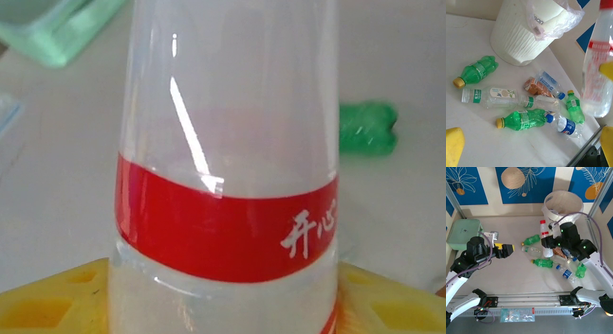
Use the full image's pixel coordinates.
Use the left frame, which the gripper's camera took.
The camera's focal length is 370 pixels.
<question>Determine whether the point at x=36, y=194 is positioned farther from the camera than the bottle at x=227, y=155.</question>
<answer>Yes.</answer>
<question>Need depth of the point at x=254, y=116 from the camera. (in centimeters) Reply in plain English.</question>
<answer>From the lens, the point at x=254, y=116 is about 5.1 cm away.</answer>
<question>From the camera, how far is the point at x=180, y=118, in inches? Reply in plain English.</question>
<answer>The distance from the camera to the point at x=180, y=118 is 2.0 in.</answer>
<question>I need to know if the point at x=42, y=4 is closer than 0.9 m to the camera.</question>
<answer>Yes.</answer>
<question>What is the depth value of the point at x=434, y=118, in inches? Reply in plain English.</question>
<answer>Measured from the camera, the point at x=434, y=118 is 16.6 in away.</answer>
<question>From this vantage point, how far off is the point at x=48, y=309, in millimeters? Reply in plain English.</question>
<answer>In this image, the depth of the point at x=48, y=309 is roughly 73 mm.</answer>
